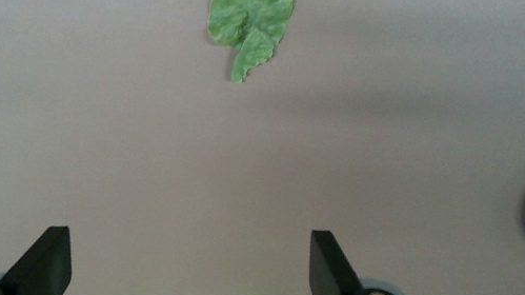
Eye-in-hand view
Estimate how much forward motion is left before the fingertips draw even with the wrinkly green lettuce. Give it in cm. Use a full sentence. Moving straight along its axis, the tool tip reaches the level of the wrinkly green lettuce after 37.5 centimeters.
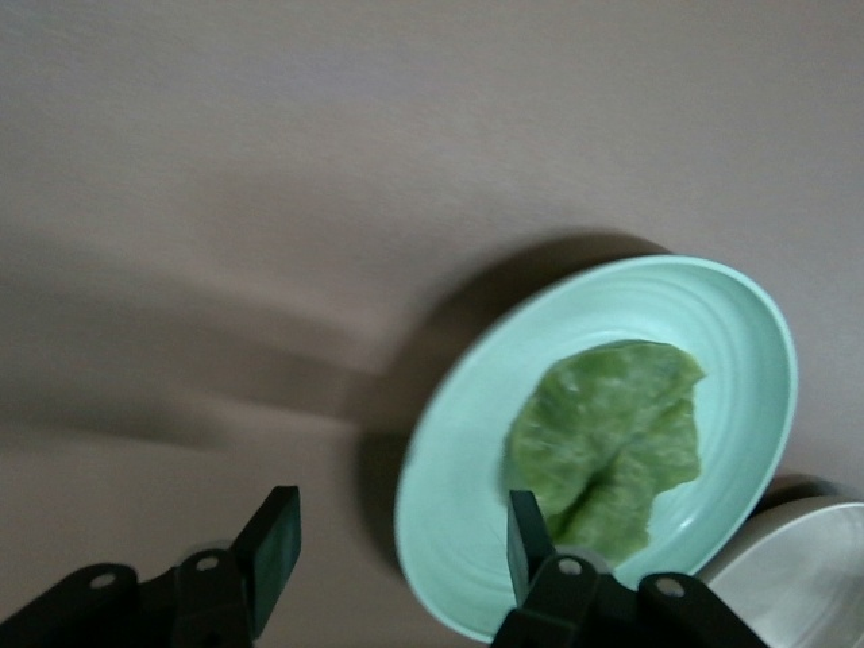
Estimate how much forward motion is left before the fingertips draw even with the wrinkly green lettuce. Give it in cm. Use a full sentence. Moving straight along its axis, the tool tip reaches the level of the wrinkly green lettuce after 6.7 centimeters.
